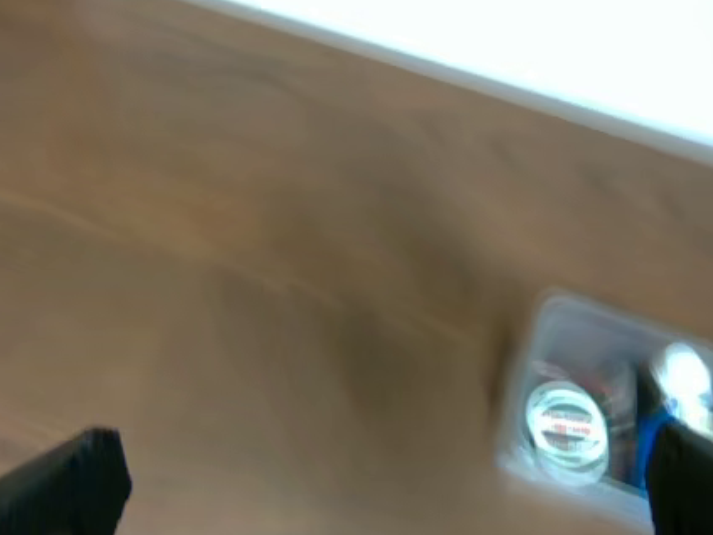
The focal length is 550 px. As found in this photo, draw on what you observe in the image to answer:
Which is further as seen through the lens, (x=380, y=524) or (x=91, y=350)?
(x=91, y=350)

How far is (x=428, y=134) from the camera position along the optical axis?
635mm

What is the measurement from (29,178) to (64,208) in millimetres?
55

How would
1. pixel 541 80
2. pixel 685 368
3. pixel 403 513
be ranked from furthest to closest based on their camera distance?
pixel 541 80
pixel 403 513
pixel 685 368

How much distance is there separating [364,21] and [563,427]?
1.625ft

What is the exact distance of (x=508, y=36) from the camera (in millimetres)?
597

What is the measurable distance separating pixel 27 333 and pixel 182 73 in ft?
1.113

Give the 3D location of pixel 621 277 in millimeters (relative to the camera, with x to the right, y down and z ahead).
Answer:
(277, 11, 563)

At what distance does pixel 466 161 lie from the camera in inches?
24.40

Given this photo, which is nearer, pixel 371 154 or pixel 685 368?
pixel 685 368

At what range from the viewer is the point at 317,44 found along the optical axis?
0.690 metres

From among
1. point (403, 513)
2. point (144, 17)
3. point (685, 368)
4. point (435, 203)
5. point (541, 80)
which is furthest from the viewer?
point (144, 17)

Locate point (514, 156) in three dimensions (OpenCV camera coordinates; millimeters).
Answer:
(185, -130, 631)

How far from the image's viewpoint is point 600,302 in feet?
1.789

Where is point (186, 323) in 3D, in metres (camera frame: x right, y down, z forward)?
(-0.152, 0.050, 0.495)

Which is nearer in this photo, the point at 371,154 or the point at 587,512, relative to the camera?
the point at 587,512

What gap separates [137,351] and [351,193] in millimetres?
260

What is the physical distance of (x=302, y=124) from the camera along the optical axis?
624mm

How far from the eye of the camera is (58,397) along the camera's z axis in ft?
1.489

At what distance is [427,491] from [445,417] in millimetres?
64

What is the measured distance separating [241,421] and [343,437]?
0.085m

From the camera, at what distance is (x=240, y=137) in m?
0.606

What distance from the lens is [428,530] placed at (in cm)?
42.9
